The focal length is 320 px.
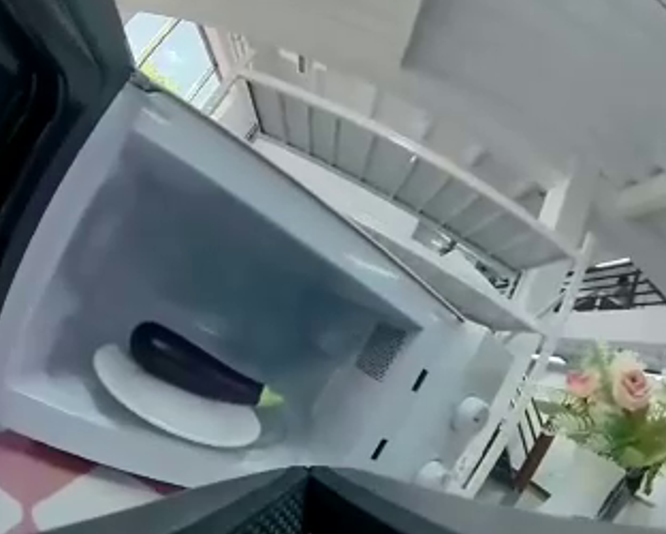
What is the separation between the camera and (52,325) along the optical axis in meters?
0.171

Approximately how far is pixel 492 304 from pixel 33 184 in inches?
63.06

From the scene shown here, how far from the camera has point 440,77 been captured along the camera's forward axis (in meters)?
2.066

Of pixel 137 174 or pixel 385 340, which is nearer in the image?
pixel 137 174

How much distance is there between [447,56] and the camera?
1956 millimetres

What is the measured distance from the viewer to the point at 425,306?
286 mm

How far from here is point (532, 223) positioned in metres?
1.420

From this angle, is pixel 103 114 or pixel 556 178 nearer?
pixel 103 114

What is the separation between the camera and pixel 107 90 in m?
0.135

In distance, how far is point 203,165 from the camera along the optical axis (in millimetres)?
186

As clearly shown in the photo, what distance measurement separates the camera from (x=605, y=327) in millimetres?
3419

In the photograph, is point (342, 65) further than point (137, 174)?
Yes

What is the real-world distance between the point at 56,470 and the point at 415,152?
1.546 metres

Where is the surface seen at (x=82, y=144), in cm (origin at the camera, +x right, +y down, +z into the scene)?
(-12.9, -6.8, 13.9)

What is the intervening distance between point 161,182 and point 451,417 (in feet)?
1.042

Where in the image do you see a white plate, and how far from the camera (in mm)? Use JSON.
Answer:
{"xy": [156, 406], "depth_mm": 194}

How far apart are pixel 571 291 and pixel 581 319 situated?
3.406 m

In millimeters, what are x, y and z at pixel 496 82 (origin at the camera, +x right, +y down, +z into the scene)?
(1084, -1255, 1935)

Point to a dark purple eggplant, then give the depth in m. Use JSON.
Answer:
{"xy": [197, 364], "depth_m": 0.263}
